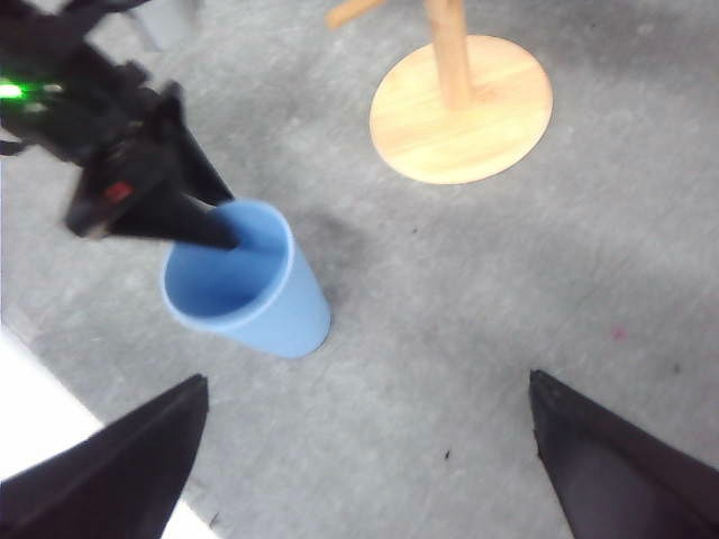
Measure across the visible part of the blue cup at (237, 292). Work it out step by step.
Physical size ≈ 7.5 cm
Endpoints: (180, 321), (304, 259)
Apparent size = √((304 - 180)² + (321 - 259)²) = 139 px
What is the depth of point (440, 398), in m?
0.34
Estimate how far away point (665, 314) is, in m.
0.32
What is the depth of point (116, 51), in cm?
59.6
